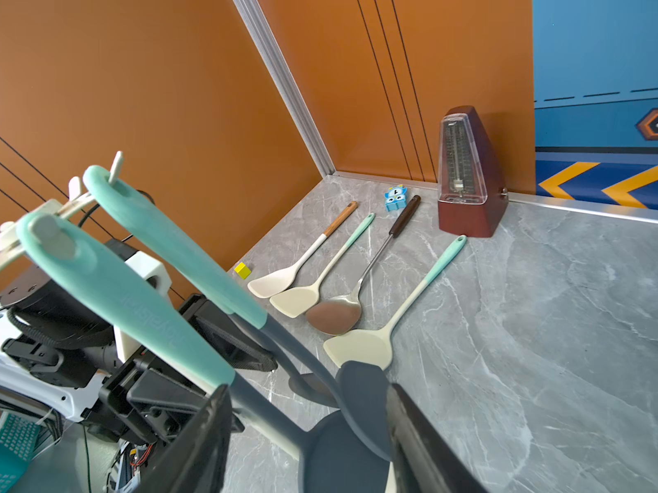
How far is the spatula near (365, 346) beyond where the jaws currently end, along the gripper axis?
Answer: Approximately 10.1 inches
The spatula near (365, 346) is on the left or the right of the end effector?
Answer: Right
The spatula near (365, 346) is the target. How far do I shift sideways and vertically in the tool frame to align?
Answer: Right: 3.4 inches, down: 9.6 inches
